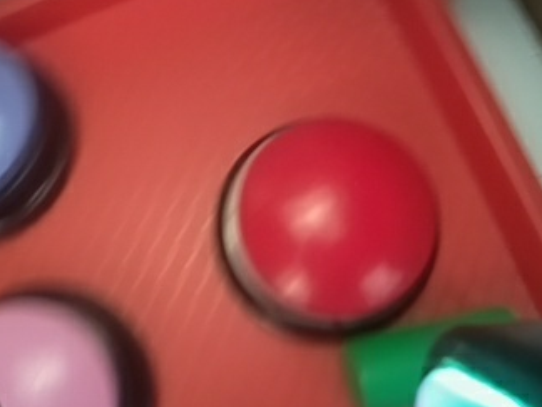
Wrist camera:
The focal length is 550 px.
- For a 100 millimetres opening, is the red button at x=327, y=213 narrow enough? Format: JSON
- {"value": true}
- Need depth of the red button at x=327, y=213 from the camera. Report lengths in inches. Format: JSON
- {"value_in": 8}
